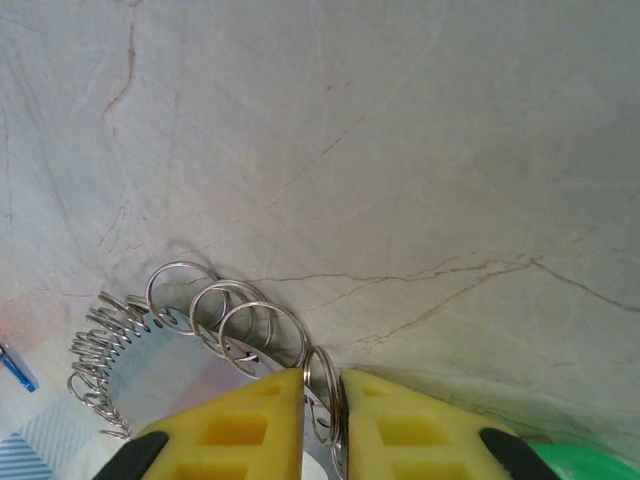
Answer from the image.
<question>does point (253, 283) sit further than 20 centimetres away from the lens</question>
<answer>Nope</answer>
<question>What's the camera depth reading for point (113, 37)? No need to be exact. Write numbers in words.</question>
<answer>Nine centimetres</answer>
<question>From the camera, how far is point (181, 131)? No need to be exact. Write numbers in words.</question>
<answer>Nine centimetres</answer>
<question>What's the distance to point (333, 73) from the camera position? No need to be exact. Write numbers in words.</question>
<answer>Six centimetres</answer>
<question>which one is more distant point (90, 120) or point (354, 238)</question>
<answer>Point (90, 120)</answer>
<question>Compute the depth of point (235, 105) in camera coordinates. No need to be exact. Write numbers in words.</question>
<answer>Eight centimetres</answer>
<question>Not the pixel distance, the real one: how far is point (113, 37) from point (235, 105)? No need to be exact. Write numbers in words.</question>
<answer>Three centimetres</answer>
